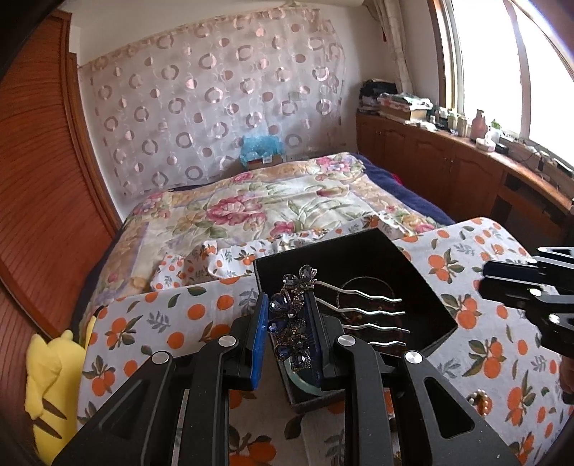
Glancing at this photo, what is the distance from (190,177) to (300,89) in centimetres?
123.6

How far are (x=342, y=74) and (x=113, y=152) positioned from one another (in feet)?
7.07

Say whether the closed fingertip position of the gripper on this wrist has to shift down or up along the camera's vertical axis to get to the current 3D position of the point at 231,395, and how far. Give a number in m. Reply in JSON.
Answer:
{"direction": "down", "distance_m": 0.092}

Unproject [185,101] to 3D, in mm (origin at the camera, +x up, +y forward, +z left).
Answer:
(1150, 1375, 817)

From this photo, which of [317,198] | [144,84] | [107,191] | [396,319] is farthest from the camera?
[107,191]

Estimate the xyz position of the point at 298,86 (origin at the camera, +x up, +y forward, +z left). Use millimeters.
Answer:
(1344, 1532, -98)

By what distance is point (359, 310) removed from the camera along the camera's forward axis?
189mm

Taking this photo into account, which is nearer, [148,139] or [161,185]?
[148,139]

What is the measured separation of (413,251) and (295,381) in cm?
21.1

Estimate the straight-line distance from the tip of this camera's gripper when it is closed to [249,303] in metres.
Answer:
0.10

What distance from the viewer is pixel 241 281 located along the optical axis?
246 millimetres

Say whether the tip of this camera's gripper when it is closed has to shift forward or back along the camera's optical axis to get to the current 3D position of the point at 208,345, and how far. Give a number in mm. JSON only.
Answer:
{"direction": "back", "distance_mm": 56}

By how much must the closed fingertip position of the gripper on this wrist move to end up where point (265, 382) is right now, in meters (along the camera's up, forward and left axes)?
(-0.081, 0.028, 0.018)

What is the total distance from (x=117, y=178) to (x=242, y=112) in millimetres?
1279

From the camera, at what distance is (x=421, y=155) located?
1249 millimetres

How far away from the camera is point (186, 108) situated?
1.41m

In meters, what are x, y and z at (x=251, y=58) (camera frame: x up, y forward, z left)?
(1.508, 1.308, 0.286)

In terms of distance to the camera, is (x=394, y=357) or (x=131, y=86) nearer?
(x=394, y=357)

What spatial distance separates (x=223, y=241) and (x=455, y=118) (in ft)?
5.65

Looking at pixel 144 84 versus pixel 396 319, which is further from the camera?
pixel 144 84

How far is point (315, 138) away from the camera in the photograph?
1836mm

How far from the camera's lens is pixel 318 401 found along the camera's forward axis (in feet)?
0.34

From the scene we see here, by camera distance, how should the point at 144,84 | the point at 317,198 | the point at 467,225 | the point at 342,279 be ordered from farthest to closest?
the point at 144,84
the point at 317,198
the point at 467,225
the point at 342,279

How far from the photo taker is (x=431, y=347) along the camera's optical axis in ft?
0.38

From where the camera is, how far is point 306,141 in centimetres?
184.0

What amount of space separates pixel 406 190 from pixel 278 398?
108.1cm

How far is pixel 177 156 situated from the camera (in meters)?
1.62
